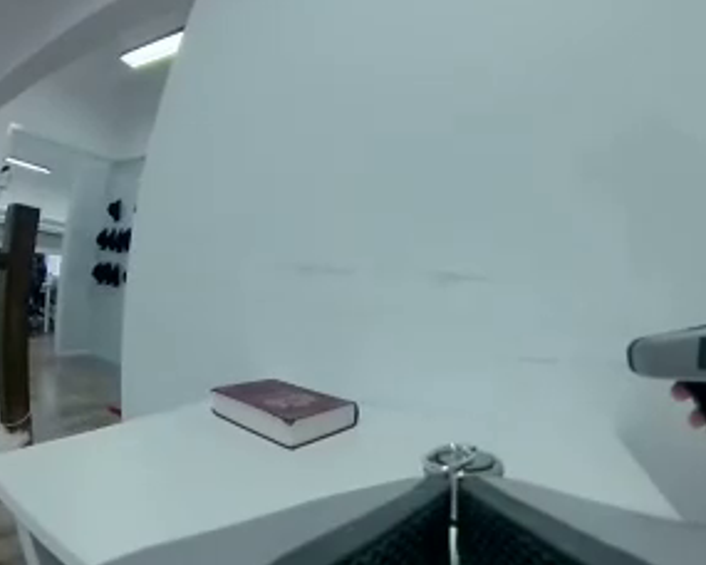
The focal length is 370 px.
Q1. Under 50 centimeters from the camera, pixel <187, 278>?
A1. No.

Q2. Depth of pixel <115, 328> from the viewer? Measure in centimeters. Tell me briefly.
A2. Seen from the camera, pixel <115, 328> lies at a depth of 429.9 centimeters.

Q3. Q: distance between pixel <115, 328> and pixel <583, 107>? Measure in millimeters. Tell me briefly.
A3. Pixel <115, 328> and pixel <583, 107> sit about 5004 millimeters from each other.

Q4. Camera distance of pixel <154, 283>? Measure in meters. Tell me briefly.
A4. The estimated depth of pixel <154, 283> from the camera is 1.112 meters.

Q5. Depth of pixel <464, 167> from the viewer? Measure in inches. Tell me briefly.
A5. Pixel <464, 167> appears at a camera distance of 29.8 inches.

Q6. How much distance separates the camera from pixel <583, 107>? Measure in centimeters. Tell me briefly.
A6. Seen from the camera, pixel <583, 107> lies at a depth of 65.8 centimeters.

